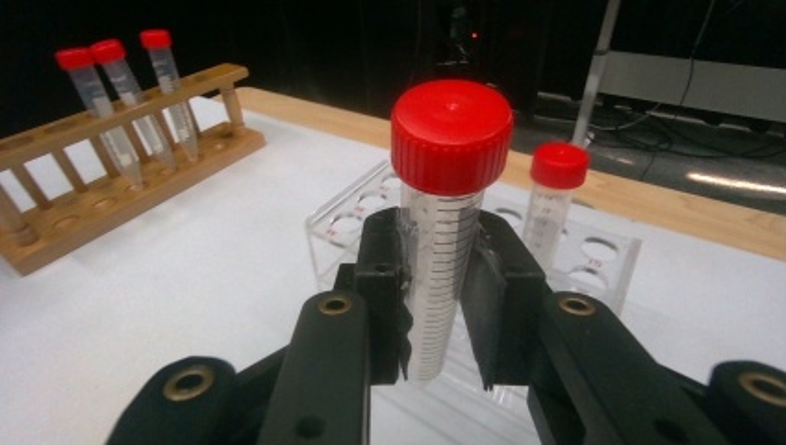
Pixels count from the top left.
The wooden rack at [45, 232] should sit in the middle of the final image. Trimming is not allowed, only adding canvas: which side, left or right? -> left
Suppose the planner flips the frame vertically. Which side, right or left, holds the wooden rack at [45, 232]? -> left
